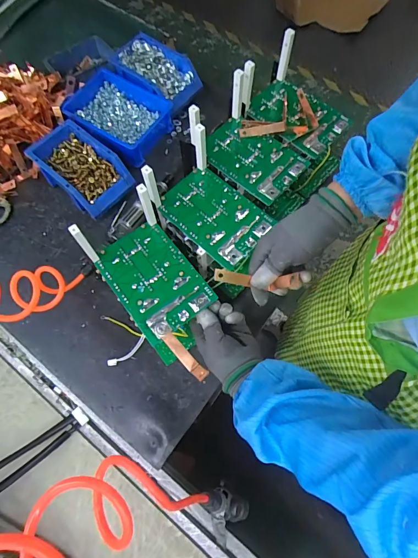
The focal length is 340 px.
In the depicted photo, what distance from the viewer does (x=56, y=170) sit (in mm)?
657

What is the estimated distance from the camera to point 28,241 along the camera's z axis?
0.654 metres

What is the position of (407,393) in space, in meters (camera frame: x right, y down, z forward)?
(0.196, 0.113, 0.333)

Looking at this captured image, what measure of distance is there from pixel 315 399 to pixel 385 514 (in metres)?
0.127

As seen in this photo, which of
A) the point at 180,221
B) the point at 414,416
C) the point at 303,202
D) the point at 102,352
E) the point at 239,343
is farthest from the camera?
the point at 303,202

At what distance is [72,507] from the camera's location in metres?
0.498

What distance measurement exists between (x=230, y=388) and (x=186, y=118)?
607 millimetres

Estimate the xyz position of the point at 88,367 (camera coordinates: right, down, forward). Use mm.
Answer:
(-201, 147, 564)

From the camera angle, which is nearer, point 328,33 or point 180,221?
point 180,221

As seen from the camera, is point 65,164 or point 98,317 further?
point 65,164

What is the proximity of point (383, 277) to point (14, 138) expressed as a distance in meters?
0.707

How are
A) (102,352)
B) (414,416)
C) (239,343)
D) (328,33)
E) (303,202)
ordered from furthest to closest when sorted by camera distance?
(328,33) → (303,202) → (102,352) → (239,343) → (414,416)

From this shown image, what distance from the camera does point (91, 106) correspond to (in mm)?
739

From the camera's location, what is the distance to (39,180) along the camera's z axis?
0.708 meters

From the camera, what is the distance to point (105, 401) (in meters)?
0.549

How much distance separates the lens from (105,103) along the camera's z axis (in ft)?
2.440

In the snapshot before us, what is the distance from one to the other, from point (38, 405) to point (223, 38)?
6.321ft

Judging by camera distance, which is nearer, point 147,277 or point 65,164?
point 147,277

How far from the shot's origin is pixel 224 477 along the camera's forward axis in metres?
1.045

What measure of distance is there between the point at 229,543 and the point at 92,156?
695 mm

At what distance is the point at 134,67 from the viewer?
72.2 cm

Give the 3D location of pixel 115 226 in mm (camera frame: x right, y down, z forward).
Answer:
(-174, -96, 625)

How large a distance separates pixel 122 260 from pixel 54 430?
29.2 cm
